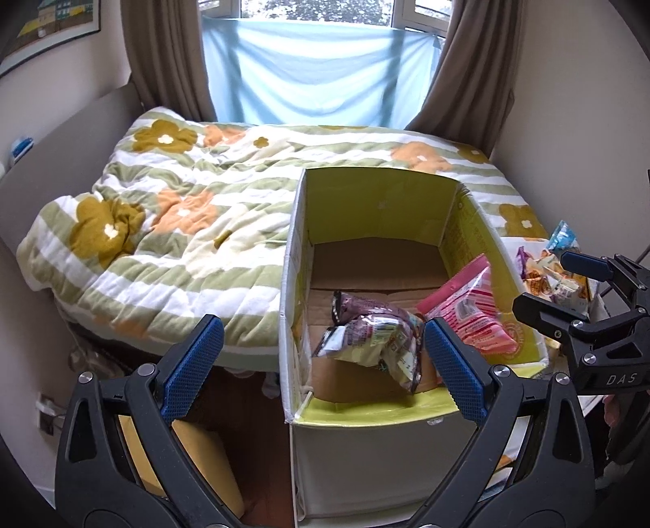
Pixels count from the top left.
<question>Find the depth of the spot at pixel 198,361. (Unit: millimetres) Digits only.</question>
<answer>83</answer>
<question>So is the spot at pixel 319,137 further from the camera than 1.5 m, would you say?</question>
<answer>nope</answer>
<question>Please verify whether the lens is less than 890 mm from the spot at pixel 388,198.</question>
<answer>yep</answer>
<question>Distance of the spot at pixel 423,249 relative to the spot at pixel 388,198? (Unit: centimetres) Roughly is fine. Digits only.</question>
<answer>11</answer>
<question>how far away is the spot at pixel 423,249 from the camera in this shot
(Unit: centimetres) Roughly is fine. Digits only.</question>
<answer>39</answer>
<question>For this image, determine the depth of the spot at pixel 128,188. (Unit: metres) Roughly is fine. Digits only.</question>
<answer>0.63</answer>
